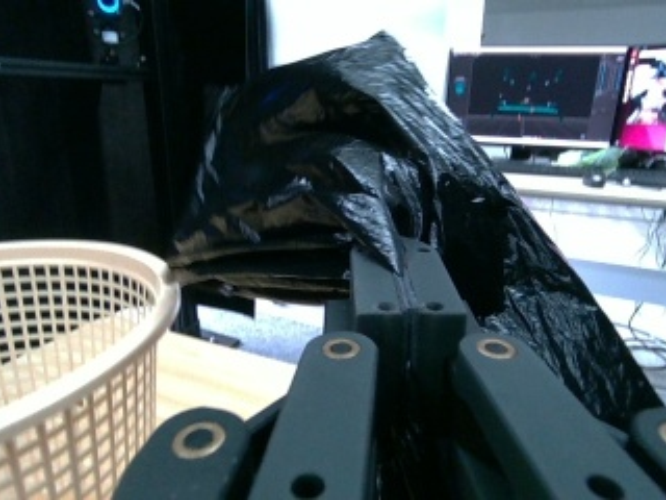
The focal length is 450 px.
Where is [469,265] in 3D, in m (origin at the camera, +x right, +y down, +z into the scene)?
(0.038, 0.004, 0.124)

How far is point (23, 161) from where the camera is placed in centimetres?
126.0

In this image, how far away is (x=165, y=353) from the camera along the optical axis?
0.69 m

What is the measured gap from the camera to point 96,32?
4.454 ft

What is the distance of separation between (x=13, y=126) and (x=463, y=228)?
143.9 cm

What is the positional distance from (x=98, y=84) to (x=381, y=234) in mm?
1571

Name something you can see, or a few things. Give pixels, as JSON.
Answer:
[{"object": "black plastic bag", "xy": [359, 196]}]

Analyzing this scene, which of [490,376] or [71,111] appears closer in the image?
[490,376]

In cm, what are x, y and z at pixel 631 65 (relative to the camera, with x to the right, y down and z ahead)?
(100.3, -61.9, 146.7)

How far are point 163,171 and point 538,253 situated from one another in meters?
1.63

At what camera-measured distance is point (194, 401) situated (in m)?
0.58

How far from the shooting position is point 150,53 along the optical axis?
1.44 m

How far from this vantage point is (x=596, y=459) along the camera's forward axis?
48 mm

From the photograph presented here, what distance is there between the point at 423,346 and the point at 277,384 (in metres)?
0.57

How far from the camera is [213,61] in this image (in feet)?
4.92

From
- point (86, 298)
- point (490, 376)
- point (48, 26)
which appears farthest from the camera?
point (48, 26)

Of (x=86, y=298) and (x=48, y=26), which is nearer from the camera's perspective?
(x=86, y=298)

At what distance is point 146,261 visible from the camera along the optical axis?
1.125 ft
